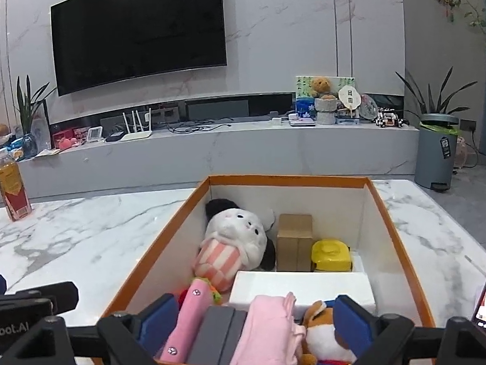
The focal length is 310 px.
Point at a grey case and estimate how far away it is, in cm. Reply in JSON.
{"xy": [216, 336], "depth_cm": 22.4}
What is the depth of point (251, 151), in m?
1.812
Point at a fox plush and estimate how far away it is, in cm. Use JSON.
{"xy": [324, 331], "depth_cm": 24.0}
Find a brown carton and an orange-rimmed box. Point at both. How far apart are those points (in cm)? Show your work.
Brown carton: pixel (294, 242), depth ≈ 37.6 cm
Orange-rimmed box: pixel (286, 179), depth ≈ 40.1 cm
Difference across the image ≈ 8.1 cm
Depth difference = 40.1 − 37.6 = 2.5 cm
Total distance = √(difference across the image² + depth difference²) = √(8.1² + 2.5²) = 8.5 cm
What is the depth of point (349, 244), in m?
0.437
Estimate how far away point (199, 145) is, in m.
1.793
